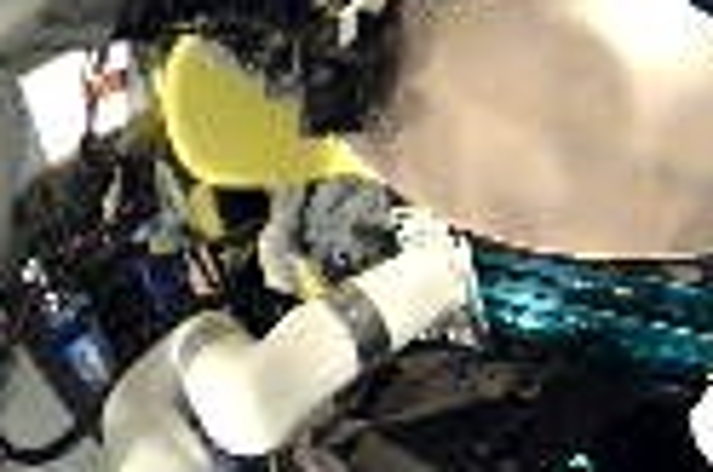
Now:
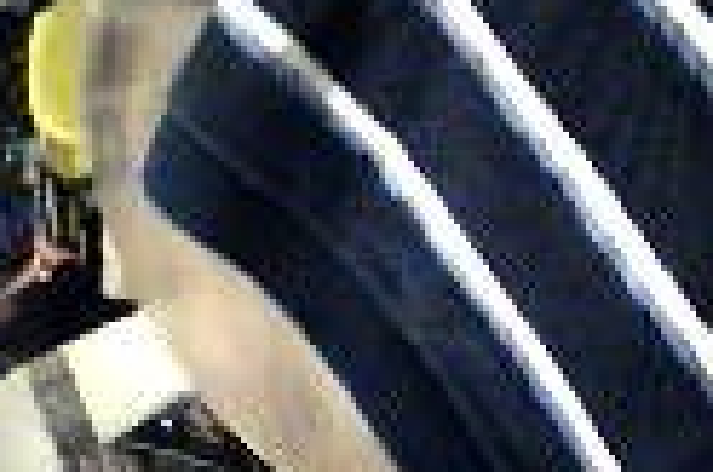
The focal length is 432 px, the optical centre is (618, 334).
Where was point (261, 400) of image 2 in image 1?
[623, 192]
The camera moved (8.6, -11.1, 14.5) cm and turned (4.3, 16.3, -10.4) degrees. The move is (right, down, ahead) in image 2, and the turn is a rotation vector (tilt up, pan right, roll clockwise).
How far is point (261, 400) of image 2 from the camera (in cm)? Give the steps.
Same point in image 1: (623, 192)
Lens distortion: too large to triangulate
Estimated depth ≈ 14.9 cm
